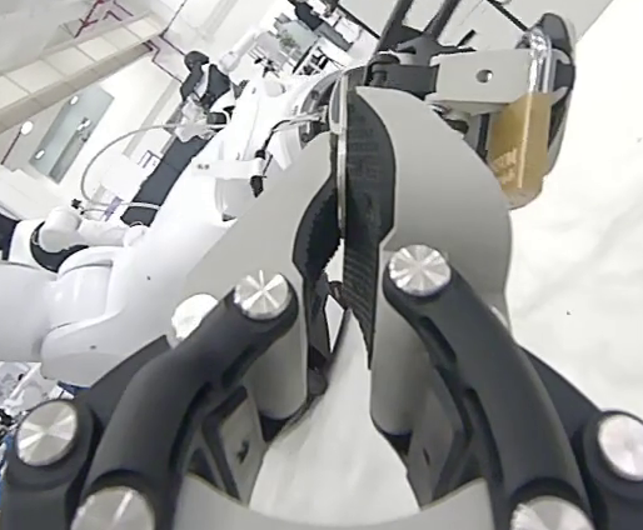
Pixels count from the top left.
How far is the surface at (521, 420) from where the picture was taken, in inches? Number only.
2.8

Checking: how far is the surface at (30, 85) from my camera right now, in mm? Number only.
5749

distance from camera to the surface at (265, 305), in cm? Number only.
8.7

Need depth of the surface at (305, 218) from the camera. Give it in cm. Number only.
10.3

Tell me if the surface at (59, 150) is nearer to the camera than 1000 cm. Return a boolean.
True

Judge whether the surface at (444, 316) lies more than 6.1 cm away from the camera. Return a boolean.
True

